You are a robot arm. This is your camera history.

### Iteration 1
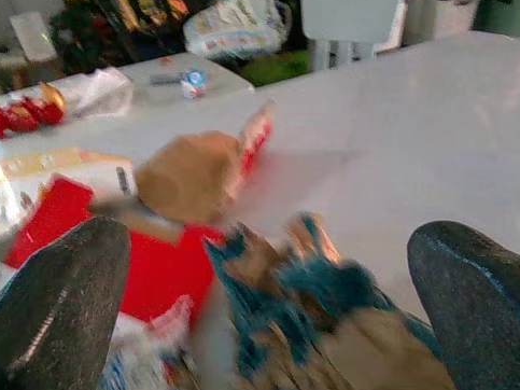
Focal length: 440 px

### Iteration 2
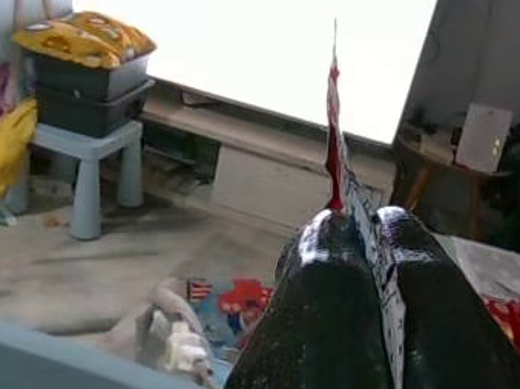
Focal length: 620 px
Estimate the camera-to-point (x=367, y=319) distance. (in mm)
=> 65 mm
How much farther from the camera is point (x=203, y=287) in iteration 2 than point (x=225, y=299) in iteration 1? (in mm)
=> 1146 mm
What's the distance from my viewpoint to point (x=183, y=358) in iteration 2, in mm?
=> 990 mm
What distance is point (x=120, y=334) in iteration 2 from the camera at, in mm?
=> 1470 mm
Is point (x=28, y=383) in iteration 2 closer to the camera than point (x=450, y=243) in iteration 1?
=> no
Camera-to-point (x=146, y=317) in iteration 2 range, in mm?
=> 1363 mm
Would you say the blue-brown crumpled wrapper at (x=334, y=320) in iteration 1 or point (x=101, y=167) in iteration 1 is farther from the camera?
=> point (x=101, y=167) in iteration 1
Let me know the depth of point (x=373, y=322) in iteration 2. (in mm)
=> 66 mm
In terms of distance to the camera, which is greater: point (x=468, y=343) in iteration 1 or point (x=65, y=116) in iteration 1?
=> point (x=65, y=116) in iteration 1
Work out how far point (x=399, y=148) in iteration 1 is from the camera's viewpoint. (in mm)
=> 366 mm
